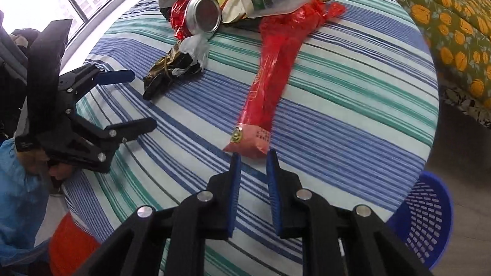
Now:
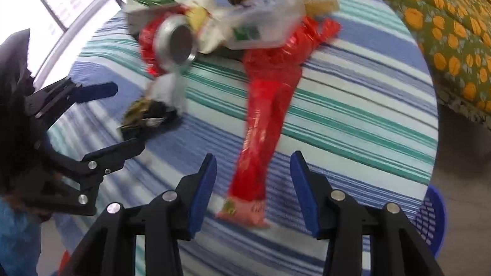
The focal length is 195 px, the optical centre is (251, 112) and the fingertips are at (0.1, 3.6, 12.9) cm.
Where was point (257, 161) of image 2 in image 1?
[264, 94]
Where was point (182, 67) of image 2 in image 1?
[206, 34]
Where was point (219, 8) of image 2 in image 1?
out of view
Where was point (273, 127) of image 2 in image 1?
[281, 74]
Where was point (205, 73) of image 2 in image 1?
[225, 40]
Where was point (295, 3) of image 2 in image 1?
out of view
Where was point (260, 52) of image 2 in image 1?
[274, 20]
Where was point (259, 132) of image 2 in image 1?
[267, 71]
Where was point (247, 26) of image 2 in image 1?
out of view
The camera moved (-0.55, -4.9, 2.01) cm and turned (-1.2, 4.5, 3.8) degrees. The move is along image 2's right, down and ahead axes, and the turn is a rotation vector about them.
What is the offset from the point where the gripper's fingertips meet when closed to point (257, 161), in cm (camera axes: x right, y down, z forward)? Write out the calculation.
In image 1: (264, 94)
Lens distortion: small
Corrected for the turn = (264, 94) rotated by (1.2, -4.5, -3.8) degrees = (247, 90)
Parallax in y = 90 - 161 = -71 px
Pixels from centre = 90 - 112 = -22 px
Depth = (focal length * move down - pixels from centre * move ahead) / parallax = (195 * (-4.9) - (-22) * 2.01) / (-71) = (-955.5 - (-44.22)) / (-71) = -911.28 / (-71) = 12.8 cm
Right of the camera = (x - centre x) * depth / focal length = (257 - 251) * 12.8 / 195 = 0.4 cm
Down from the camera = (y - centre y) * depth / focal length = (161 - 112) * 12.8 / 195 = 3.2 cm
From the fingertips = (right, down, depth) - fingertips = (0.4, 3.2, 12.8) - (0.1, 3.6, 12.9) = (0.3, -0.4, -0.1) cm
Between the fingers? yes
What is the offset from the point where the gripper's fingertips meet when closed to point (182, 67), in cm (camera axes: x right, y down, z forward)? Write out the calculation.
In image 1: (206, 34)
Lens distortion: too large to triangulate
Depth by eye ~ 19.5 cm
Right of the camera ~ -7.5 cm
Down from the camera ~ -4.8 cm
From the fingertips = (right, down, depth) - fingertips = (-7.5, -4.8, 19.5) - (0.1, 3.6, 12.9) = (-7.6, -8.4, 6.6) cm
Between the fingers? no
